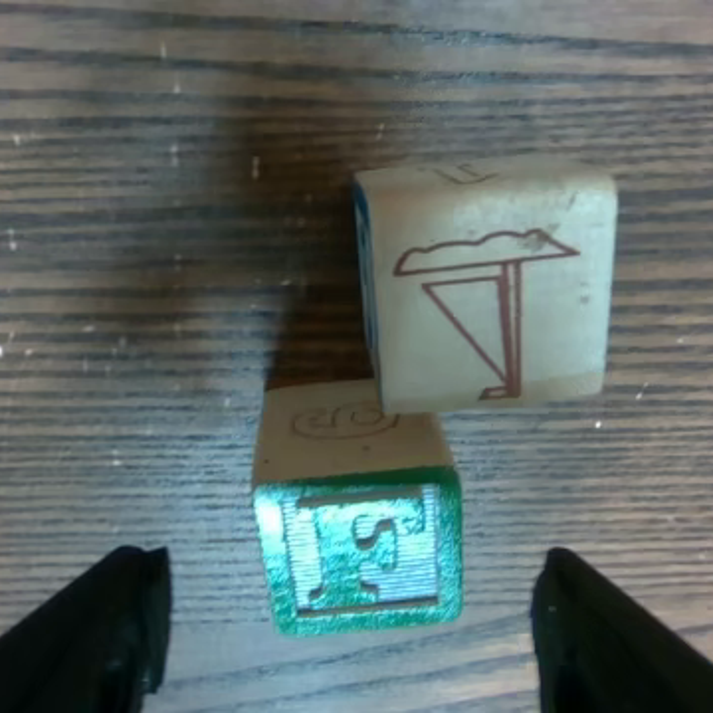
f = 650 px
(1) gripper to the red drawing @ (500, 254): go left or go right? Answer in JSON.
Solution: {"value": "right"}
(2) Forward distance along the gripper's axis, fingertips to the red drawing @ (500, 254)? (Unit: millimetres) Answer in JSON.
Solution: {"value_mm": 6}
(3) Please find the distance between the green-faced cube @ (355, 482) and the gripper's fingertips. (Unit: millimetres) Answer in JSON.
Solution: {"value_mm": 22}
